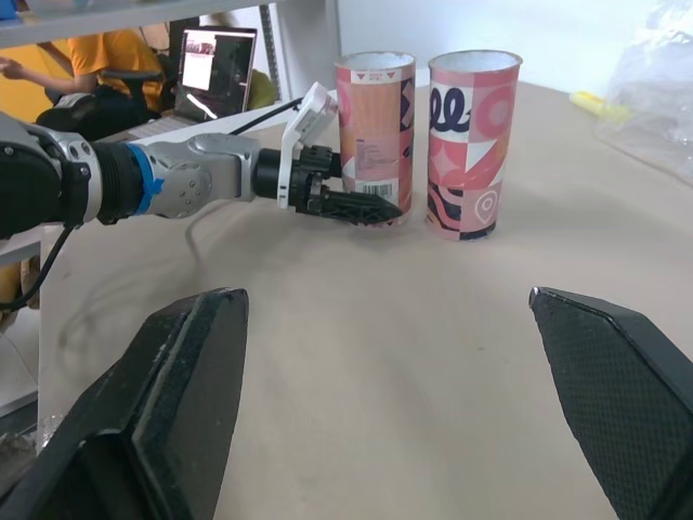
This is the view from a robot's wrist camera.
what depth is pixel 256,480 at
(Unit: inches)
approximately 8.5 inches
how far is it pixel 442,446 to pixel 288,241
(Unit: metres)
approximately 0.229 metres
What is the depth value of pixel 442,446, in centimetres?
approximately 22.3 centimetres
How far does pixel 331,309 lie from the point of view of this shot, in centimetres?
approximately 31.5 centimetres
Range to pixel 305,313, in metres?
approximately 0.313 metres
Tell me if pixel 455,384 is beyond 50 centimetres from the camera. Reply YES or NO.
NO
